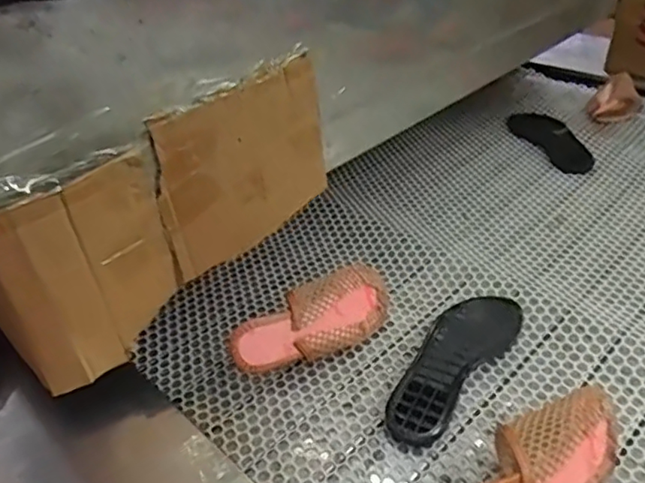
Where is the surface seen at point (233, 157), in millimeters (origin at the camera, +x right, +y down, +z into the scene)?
(-98, -93, 637)

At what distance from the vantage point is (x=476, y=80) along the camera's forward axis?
99.6 cm

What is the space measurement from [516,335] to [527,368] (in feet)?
0.15

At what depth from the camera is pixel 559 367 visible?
0.67 m

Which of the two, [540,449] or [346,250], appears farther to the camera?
[346,250]

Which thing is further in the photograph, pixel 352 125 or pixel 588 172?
pixel 588 172

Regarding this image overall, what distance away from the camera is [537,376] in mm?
664

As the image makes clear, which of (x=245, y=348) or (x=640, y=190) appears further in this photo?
(x=640, y=190)

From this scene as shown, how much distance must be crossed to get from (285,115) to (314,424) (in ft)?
1.14

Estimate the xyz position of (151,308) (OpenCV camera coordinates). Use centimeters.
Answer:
(-18.5, 7.3, 62.1)

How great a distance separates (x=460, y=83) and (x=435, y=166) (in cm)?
16.8

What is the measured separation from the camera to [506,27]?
100.9 cm

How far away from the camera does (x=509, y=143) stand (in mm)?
1151

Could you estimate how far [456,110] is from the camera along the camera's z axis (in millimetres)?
1270

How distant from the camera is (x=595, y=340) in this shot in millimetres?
690

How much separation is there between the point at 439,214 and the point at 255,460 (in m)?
0.52

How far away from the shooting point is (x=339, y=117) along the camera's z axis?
745 millimetres

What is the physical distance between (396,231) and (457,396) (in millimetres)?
322

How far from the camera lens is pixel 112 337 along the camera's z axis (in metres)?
0.60

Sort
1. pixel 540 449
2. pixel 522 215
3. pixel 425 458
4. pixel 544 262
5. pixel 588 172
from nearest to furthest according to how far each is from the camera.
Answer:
pixel 540 449, pixel 425 458, pixel 544 262, pixel 522 215, pixel 588 172

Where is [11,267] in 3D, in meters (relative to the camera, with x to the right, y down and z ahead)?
(-0.278, 0.023, 0.513)

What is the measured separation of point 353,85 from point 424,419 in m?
0.43

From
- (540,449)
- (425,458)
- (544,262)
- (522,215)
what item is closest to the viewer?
(540,449)
